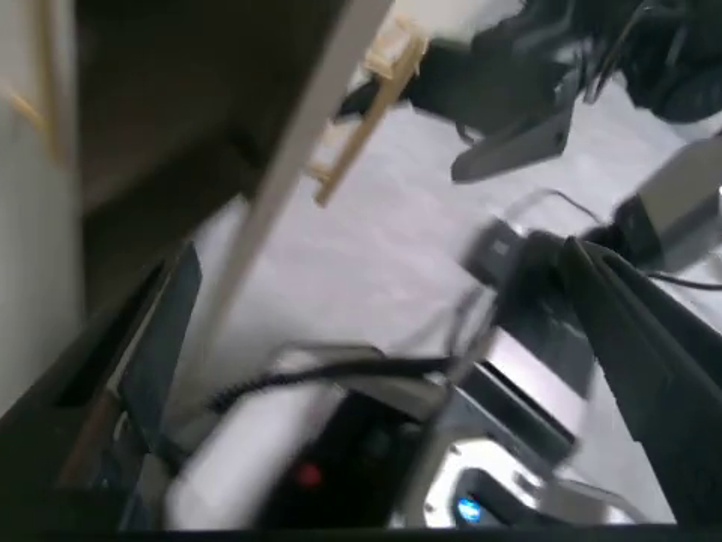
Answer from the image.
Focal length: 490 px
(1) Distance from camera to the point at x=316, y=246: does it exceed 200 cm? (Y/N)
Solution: N
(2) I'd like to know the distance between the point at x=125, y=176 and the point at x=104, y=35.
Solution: 16.9 cm
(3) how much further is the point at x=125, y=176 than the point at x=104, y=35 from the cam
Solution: 14.8 cm
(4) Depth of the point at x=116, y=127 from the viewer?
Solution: 36.9 cm
